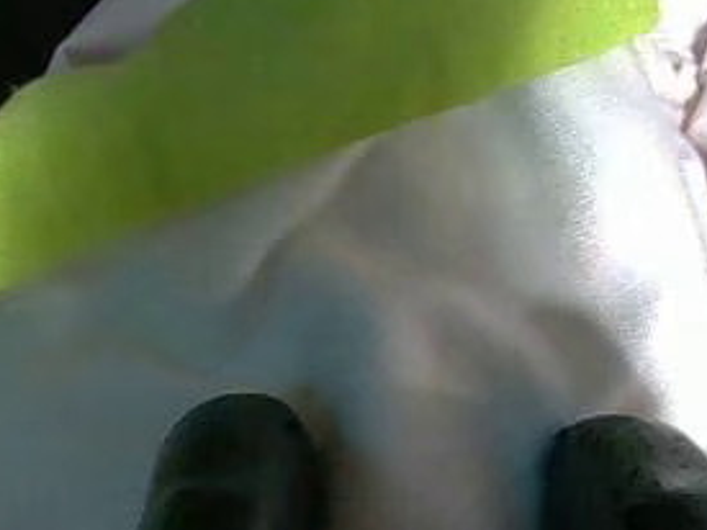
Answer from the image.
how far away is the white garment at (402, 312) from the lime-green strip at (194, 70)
Around 4.1 centimeters.
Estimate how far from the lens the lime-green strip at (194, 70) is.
Around 12.6 centimeters.
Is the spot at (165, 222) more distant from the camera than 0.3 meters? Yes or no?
No.
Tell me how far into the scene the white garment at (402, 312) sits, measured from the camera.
Around 10.7 centimeters.
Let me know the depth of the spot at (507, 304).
Around 10.9 centimeters.
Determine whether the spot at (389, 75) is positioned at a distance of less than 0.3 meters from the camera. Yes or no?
Yes.
